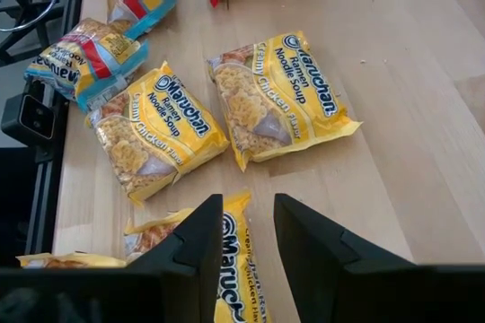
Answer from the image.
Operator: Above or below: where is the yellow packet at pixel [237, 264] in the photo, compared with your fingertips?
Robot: below
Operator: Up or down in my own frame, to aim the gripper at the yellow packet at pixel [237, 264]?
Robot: down
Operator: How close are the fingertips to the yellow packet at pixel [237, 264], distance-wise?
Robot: 12.6 cm
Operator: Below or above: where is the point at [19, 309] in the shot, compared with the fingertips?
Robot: below
